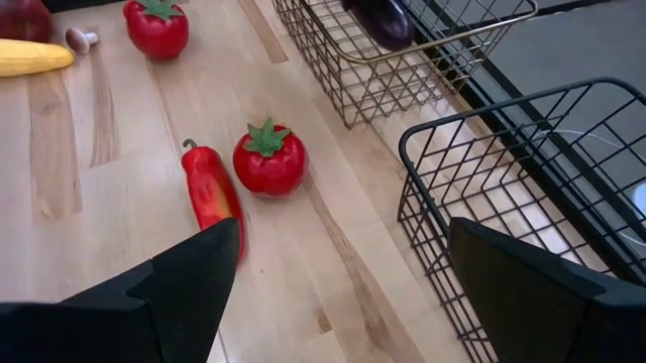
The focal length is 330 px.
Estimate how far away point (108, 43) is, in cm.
43.0
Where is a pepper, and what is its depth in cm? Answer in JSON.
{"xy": [212, 197], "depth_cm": 29.4}
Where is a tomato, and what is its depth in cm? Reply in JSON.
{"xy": [269, 159], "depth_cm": 28.4}
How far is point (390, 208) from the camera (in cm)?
33.7
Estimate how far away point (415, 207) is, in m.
0.339
